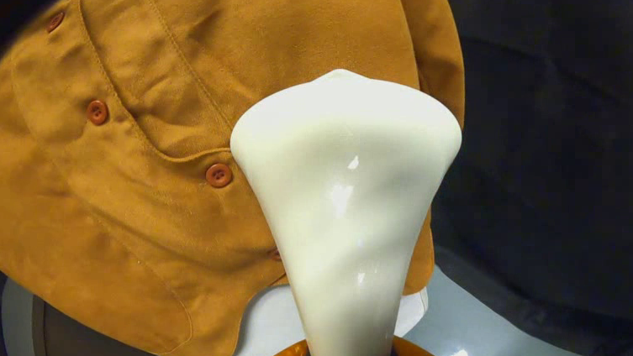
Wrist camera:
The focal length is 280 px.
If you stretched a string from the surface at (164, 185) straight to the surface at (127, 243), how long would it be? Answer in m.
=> approx. 0.063 m
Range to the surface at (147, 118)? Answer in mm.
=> approx. 133 mm
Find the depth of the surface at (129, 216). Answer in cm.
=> approx. 14.7 cm
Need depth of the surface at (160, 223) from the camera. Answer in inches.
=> approx. 6.1 in
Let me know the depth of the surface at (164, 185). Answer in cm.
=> approx. 14.9 cm
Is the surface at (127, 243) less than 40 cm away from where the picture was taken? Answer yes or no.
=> yes
